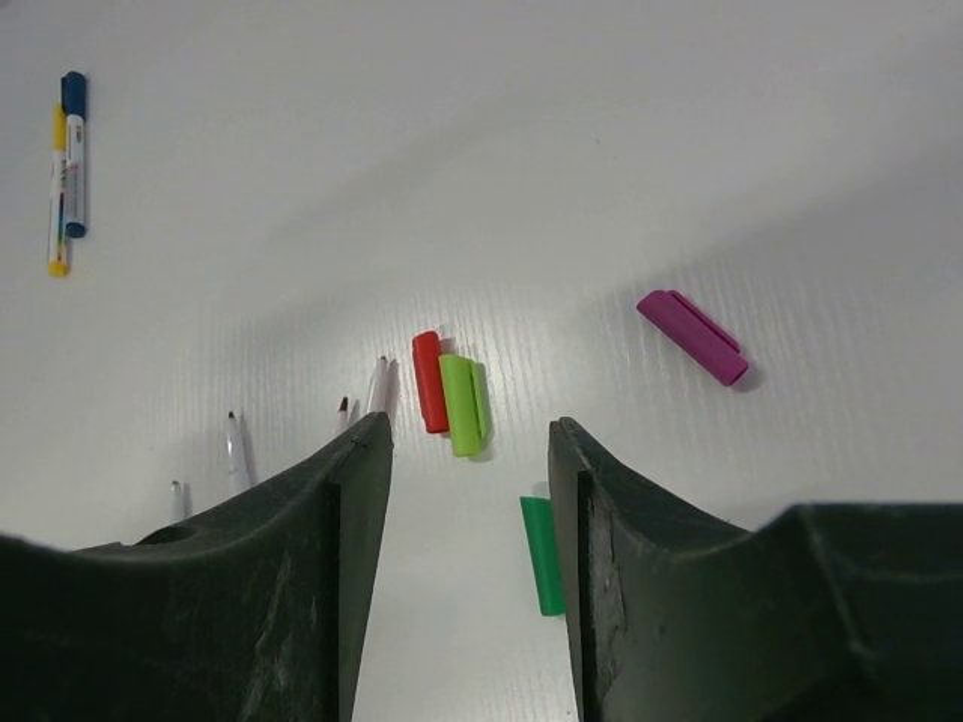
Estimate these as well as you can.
Camera's view: is leftward or rightward the way to push the magenta cap @ 673,315 so it ends up touching the red cap @ 426,345?
leftward
Would the left-right distance between the magenta cap @ 673,315 and the red cap @ 426,345 start shrinking if the magenta cap @ 673,315 rolled toward the right of the picture?
no
